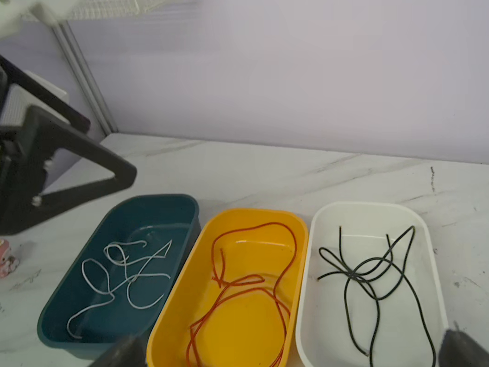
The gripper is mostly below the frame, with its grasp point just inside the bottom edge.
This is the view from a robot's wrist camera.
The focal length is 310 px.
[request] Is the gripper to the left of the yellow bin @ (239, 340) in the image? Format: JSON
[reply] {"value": false}
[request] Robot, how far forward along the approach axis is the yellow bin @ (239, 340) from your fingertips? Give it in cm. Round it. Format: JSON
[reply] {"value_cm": 21}
